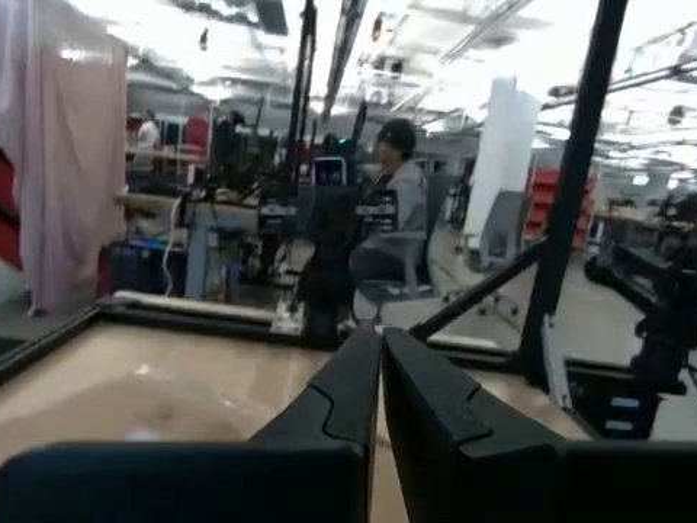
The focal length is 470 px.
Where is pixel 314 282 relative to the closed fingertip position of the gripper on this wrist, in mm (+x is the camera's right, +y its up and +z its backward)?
(-65, -15, -670)

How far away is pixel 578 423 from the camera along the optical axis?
67.4 cm

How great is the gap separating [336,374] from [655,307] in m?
0.967

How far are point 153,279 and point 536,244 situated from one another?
7.525ft

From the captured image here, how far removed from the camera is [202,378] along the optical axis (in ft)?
2.063

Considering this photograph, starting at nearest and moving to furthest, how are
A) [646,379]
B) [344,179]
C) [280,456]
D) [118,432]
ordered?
[280,456], [118,432], [344,179], [646,379]

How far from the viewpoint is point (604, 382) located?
0.844 metres

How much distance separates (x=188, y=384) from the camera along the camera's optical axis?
1.833 feet

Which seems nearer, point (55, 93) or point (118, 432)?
point (118, 432)

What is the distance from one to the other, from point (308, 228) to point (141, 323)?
14.61 inches

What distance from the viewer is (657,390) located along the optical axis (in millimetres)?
849

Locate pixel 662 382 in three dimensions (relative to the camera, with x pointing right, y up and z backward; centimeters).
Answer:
(56.6, -21.9, -85.0)

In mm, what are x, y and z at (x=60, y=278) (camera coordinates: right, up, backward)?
(-1832, -106, -2920)

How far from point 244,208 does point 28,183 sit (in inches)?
50.72

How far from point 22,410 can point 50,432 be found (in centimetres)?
8.8

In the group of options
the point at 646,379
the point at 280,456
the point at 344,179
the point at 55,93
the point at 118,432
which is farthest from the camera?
the point at 55,93

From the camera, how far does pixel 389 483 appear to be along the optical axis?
17.29 inches

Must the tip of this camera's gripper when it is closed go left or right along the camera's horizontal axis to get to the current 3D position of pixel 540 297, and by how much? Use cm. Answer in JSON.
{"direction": "right", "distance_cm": 32.1}

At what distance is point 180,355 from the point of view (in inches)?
27.10

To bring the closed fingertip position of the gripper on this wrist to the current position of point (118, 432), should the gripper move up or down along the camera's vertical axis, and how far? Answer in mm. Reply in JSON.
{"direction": "down", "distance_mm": 146}

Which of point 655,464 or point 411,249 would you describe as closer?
point 655,464

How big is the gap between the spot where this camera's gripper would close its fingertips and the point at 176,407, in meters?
0.462

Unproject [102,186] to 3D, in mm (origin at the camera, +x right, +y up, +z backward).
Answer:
(-1705, 517, -3201)

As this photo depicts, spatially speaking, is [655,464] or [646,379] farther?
[646,379]

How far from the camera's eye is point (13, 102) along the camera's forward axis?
8.165 feet

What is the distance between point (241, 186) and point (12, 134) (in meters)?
1.278

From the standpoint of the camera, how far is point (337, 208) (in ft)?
2.061
